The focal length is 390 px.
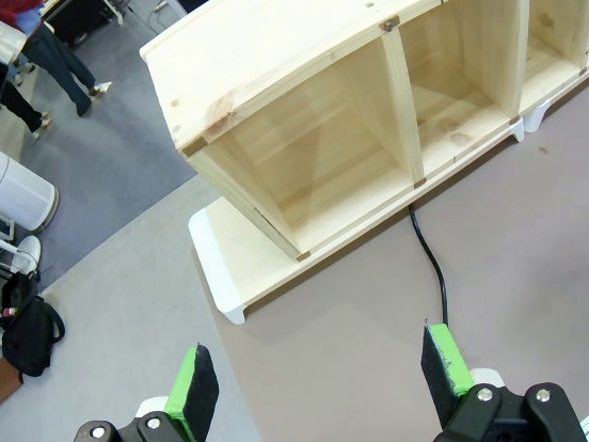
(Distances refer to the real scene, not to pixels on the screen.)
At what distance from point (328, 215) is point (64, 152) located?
2815 mm

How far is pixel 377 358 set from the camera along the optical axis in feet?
1.628

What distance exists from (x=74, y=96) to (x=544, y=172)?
3069 mm

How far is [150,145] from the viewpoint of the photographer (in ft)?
7.208

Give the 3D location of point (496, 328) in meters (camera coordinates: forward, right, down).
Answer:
(0.454, 0.271, 0.140)

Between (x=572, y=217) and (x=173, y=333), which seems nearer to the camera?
(x=572, y=217)

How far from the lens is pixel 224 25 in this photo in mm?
348

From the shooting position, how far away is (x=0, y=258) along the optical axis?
2.136 m

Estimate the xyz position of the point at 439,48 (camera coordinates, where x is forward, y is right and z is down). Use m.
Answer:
(0.558, 0.237, -0.281)

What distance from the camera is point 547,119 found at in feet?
1.774

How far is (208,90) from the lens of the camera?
312 millimetres

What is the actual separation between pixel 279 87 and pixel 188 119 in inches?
3.16

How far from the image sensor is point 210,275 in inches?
22.64

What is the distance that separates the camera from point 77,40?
3346mm

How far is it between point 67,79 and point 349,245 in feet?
9.282

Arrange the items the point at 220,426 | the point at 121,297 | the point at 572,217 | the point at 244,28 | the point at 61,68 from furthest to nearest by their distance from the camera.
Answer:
the point at 61,68, the point at 121,297, the point at 220,426, the point at 572,217, the point at 244,28

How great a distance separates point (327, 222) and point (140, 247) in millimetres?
1584

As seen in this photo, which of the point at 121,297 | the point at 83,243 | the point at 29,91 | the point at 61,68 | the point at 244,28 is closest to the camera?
the point at 244,28

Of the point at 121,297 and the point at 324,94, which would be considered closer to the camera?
the point at 324,94

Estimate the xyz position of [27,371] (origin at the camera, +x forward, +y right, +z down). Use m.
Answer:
(1.701, -1.509, 0.841)

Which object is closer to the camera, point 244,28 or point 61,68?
point 244,28

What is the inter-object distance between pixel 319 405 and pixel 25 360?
2.046 m

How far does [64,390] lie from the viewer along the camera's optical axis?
1654mm
